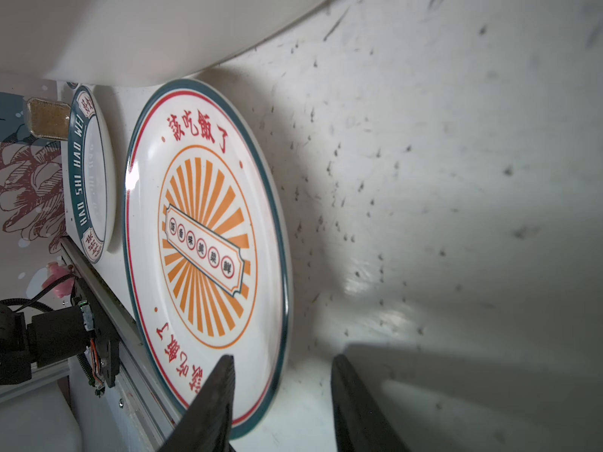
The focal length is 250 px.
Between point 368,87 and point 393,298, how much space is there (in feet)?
0.206

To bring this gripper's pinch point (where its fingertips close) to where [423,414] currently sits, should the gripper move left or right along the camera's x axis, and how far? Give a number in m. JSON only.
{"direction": "right", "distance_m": 0.045}

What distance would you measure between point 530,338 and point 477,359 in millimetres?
13

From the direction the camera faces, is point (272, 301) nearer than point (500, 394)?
No

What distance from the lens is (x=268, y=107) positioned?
108 millimetres

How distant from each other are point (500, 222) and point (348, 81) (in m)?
0.057

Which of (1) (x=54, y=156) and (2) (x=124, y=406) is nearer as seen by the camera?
(2) (x=124, y=406)

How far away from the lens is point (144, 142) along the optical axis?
0.165 metres

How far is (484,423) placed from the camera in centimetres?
7.4

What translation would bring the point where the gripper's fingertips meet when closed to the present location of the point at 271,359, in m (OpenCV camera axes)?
(-0.006, 0.001, 0.008)

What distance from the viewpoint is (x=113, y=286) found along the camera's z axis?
29.3cm

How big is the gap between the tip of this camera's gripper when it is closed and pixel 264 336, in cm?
2.4

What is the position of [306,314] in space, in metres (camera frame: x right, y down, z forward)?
(0.001, 0.035, 0.109)

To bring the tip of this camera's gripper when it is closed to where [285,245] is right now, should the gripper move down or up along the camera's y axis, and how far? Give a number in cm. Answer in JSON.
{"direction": "up", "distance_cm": 4.4}

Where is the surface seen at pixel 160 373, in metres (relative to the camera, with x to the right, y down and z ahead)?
(-0.101, 0.098, 0.174)

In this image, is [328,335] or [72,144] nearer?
[328,335]

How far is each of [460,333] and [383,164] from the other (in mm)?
50

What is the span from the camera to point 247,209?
11.6 centimetres

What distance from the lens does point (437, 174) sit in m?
0.072

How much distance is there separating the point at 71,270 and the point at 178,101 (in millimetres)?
521

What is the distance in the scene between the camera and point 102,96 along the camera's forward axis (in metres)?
0.261

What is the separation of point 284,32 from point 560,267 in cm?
10.7

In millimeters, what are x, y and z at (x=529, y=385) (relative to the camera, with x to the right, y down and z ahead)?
(55, 36, 67)

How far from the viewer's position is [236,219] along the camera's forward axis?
12.4 centimetres

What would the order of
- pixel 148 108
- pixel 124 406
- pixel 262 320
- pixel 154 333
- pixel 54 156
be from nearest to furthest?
pixel 262 320 < pixel 148 108 < pixel 154 333 < pixel 124 406 < pixel 54 156

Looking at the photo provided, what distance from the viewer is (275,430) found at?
128 mm

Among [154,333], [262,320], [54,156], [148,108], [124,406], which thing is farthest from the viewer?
[54,156]
